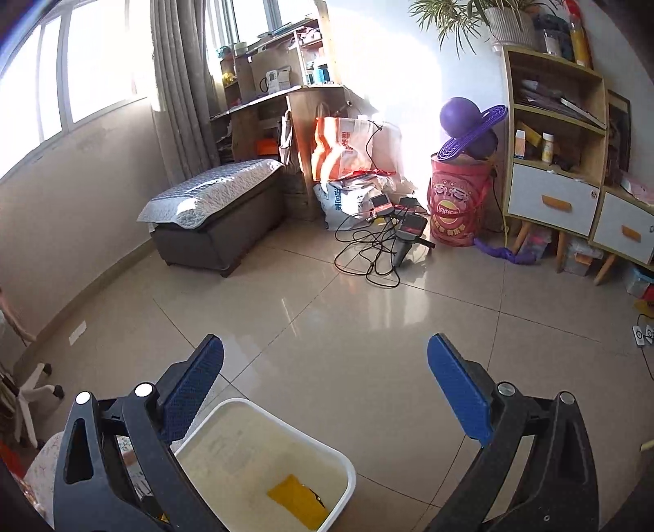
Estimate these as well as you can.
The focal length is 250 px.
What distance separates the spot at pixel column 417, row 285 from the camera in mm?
809 millimetres
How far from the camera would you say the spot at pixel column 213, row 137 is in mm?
1387 millimetres
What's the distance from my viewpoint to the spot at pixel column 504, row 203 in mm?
704 millimetres
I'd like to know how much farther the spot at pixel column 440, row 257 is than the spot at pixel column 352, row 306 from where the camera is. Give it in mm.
118 millimetres
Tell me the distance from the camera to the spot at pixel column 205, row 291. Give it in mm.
975 millimetres
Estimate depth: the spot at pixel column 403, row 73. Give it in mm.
852 millimetres
